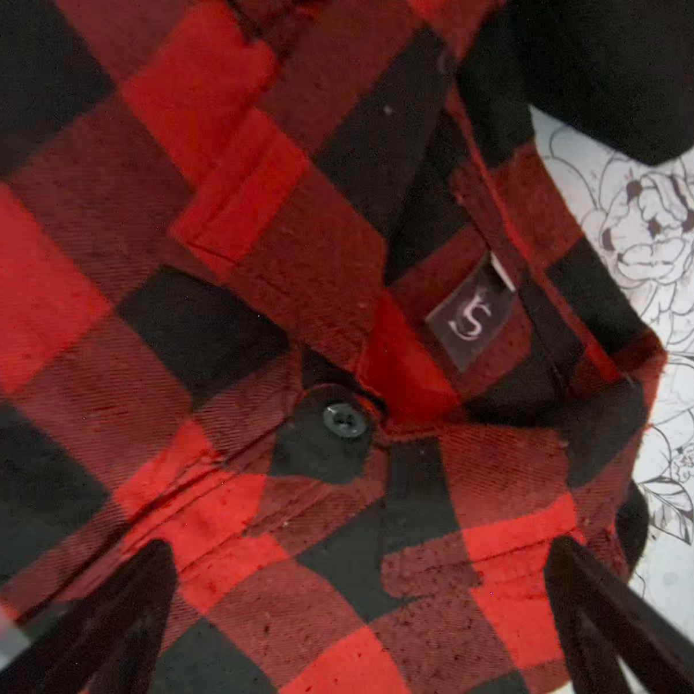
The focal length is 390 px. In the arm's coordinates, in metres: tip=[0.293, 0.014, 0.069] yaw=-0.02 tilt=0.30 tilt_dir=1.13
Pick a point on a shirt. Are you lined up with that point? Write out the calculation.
Shirt: pixel (155, 213)
Where the gripper would land: (353, 506)
Error right in the picture ≈ -0.053 m
Error up in the picture ≈ 0.079 m
Picture right, in the arm's axes = (cos(yaw), sin(yaw)) = (cos(-0.02), sin(-0.02)) = (1.000, -0.020)
Picture up, in the arm's axes = (-sin(yaw), cos(yaw)) = (0.020, 1.000)
Move = error right · picture right + error up · picture up = -0.053 · (1.000, -0.020) + 0.079 · (0.020, 1.000) = (-0.051, 0.080) m
New position = tip + move = (0.293, 0.014) + (-0.051, 0.080) = (0.242, 0.094) m
Length of the move = √((-0.051)² + 0.080²) = 0.095 m
Lined up (within 0.02 m)? 0.095 ≥ 0.02, so no
